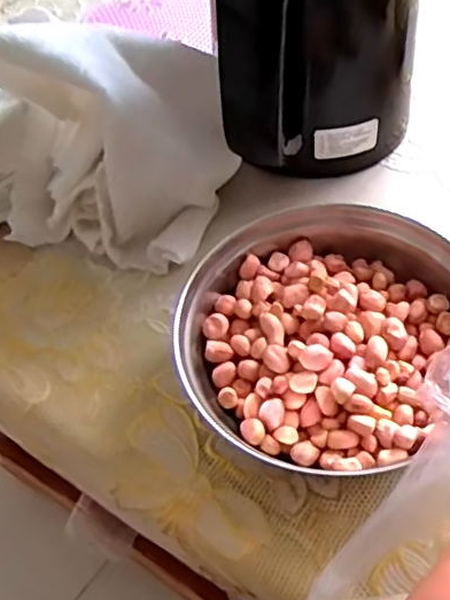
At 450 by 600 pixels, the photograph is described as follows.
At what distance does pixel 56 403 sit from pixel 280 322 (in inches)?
4.67

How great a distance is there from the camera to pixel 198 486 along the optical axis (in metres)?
0.300

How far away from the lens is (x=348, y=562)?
0.241 meters

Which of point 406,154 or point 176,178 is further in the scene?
point 406,154

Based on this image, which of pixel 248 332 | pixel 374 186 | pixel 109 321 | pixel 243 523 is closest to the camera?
pixel 243 523

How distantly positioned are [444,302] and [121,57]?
203 mm

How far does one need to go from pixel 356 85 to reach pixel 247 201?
0.303 feet

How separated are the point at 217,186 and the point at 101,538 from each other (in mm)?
400

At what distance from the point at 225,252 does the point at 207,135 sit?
0.235 feet

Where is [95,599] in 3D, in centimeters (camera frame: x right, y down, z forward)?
(-14.9, 34.9, 76.7)

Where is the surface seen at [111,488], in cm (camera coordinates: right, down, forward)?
(-5.5, 9.2, 32.3)

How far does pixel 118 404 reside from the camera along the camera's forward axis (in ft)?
1.076

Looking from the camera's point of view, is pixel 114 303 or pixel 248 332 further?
pixel 114 303

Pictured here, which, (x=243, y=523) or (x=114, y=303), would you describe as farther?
(x=114, y=303)

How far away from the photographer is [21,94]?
368 mm

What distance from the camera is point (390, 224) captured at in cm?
32.7

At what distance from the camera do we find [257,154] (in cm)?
36.4

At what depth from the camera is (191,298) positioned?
1.031 ft

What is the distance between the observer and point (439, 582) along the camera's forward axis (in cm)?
20.9

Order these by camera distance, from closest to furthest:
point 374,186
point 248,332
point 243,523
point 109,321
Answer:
1. point 243,523
2. point 248,332
3. point 109,321
4. point 374,186

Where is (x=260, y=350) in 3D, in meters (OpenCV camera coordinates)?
(0.017, 0.024, 0.311)

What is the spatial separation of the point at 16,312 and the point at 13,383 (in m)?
0.042

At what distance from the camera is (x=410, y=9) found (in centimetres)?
37.0
